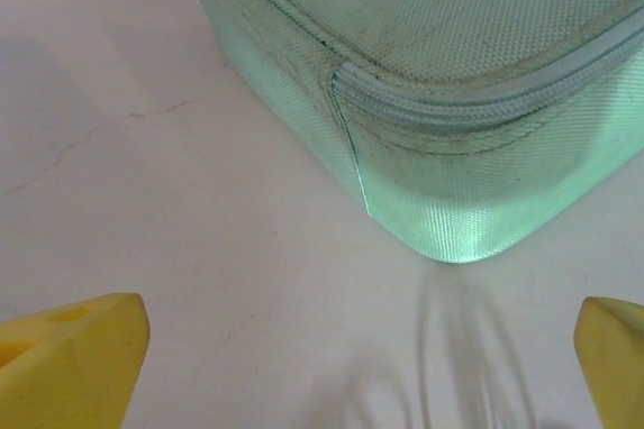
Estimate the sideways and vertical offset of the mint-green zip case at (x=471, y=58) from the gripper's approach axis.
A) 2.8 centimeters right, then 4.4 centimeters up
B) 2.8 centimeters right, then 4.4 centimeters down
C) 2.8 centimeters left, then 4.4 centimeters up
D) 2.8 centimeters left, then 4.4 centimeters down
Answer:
A
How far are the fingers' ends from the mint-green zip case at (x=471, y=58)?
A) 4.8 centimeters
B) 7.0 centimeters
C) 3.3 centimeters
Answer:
B
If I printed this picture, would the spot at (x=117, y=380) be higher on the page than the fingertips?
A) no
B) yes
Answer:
A
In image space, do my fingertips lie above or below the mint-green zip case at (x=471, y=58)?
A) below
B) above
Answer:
A
